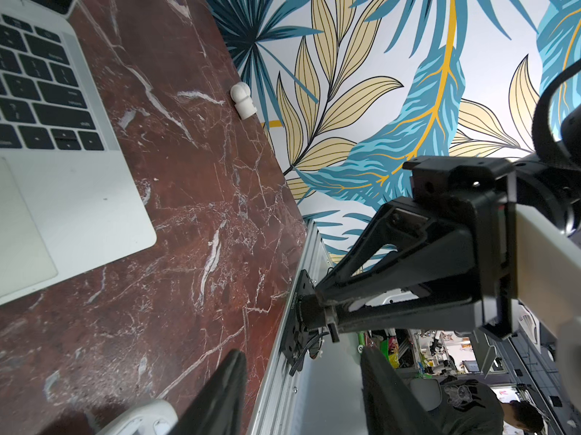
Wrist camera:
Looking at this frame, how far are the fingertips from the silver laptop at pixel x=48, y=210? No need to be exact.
Around 9 in.
